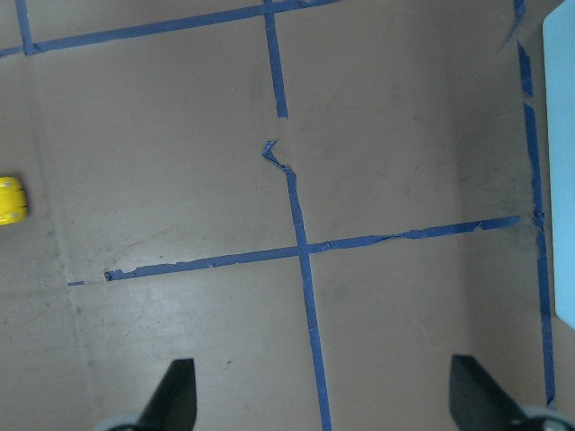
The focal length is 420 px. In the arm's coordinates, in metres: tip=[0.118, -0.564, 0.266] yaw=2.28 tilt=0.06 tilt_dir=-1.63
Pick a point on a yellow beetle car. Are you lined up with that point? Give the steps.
Yellow beetle car: pixel (13, 197)
Spot straight below the gripper: (313, 258)
Error right in the picture ≈ -0.304 m
Error up in the picture ≈ 0.070 m
Picture right, in the arm's axes = (cos(yaw), sin(yaw)) = (cos(2.28), sin(2.28)) = (-0.651, 0.759)
Picture up, in the arm's axes = (-sin(yaw), cos(yaw)) = (-0.759, -0.651)
Move = error right × picture right + error up × picture up = -0.304 × (-0.651, 0.759) + 0.070 × (-0.759, -0.651) = (0.145, -0.276) m
Target = tip + move = (0.118, -0.564) + (0.145, -0.276) = (0.263, -0.840) m
Length of the move = √(0.145² + (-0.276)²) = 0.312 m
Lined up (within 0.02 m)? 0.312 ≥ 0.02, so no
